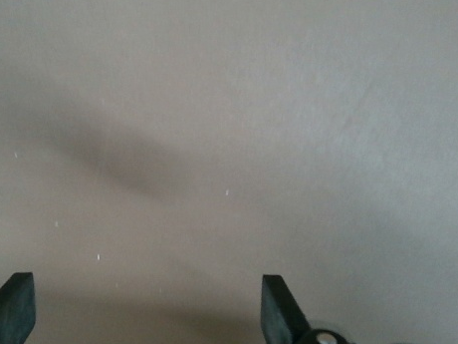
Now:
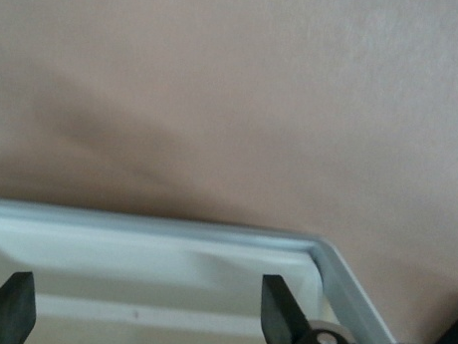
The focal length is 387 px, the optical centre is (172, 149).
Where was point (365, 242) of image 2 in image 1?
out of view
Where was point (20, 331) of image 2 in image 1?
on the gripper
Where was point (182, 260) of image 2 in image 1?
out of view
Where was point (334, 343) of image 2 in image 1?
on the gripper
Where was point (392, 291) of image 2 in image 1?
out of view
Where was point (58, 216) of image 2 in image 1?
out of view
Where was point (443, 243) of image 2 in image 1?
out of view
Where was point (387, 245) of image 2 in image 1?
out of view
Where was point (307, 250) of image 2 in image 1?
out of view
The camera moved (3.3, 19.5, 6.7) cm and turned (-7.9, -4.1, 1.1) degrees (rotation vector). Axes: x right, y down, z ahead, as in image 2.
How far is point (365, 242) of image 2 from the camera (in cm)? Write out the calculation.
Same point in image 1: out of view, so can't triangulate
Estimated depth ≈ 28.8 cm
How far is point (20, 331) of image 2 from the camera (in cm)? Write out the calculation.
Same point in image 1: it moves with the camera, so can't triangulate
Estimated depth ≈ 13.8 cm
